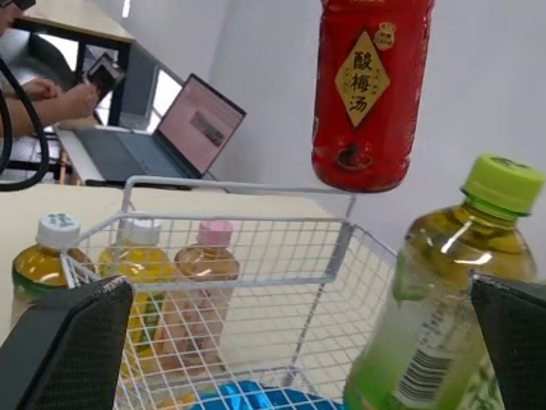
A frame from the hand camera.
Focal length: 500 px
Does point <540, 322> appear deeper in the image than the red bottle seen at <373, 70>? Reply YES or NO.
NO
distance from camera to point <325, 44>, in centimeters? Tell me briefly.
Relative to the camera, point <325, 44> sits at a depth of 22.5 centimeters.
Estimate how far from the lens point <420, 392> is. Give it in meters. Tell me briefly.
The distance between the lens and point <420, 392> is 0.226 meters.
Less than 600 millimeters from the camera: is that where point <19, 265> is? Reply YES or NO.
YES
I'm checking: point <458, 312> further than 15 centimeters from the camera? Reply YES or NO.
YES
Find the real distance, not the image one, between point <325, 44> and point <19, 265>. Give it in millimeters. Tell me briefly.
distance from point <325, 44> to point <19, 265> is roughly 261 millimeters
